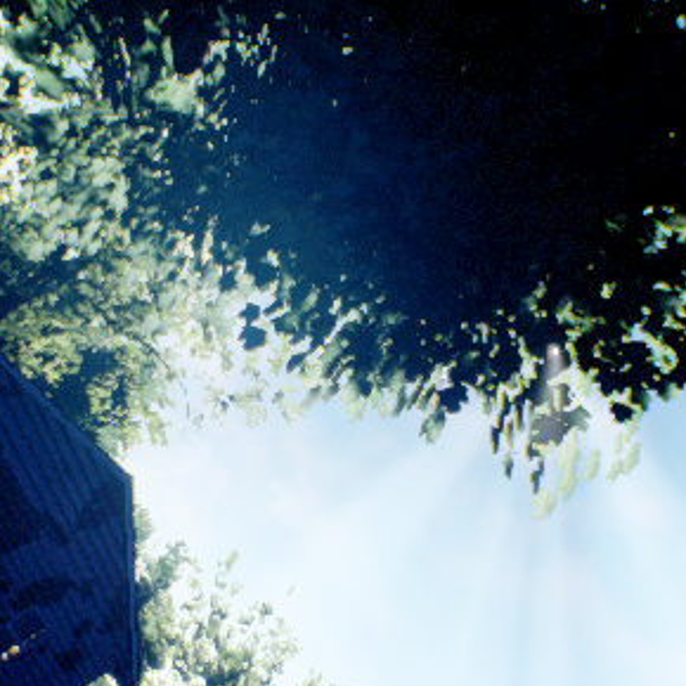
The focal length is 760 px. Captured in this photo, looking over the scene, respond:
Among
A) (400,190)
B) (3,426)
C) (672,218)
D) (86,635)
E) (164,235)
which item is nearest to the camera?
(400,190)

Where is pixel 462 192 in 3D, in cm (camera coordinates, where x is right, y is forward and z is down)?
(82, 577, -101)

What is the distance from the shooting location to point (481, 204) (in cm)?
558

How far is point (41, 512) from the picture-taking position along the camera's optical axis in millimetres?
16247

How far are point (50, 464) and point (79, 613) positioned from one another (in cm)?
412

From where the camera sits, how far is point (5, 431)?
15.4 meters

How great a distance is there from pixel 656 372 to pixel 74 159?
10.9 meters

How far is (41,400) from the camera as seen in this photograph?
602 inches

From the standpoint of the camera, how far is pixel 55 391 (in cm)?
5107

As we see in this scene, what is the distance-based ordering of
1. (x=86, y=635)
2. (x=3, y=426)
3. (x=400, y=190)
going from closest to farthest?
(x=400, y=190)
(x=3, y=426)
(x=86, y=635)

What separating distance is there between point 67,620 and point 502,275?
15981 mm

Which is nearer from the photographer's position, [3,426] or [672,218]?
[672,218]

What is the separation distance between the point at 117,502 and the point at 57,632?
357 centimetres

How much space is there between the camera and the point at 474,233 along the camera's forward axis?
571 cm

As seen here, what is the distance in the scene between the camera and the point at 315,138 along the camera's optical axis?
618 cm

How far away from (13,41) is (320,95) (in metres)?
11.0

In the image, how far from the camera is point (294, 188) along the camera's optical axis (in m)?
5.51

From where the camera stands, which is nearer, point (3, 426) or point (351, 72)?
point (351, 72)

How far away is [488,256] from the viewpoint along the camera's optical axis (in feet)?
18.5

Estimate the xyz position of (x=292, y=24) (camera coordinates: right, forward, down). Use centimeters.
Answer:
(-61, 884, -333)

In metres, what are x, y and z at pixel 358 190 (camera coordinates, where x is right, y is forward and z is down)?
(0.08, 5.67, -1.03)

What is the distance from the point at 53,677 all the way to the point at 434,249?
16.5 m

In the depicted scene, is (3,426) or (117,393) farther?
(117,393)
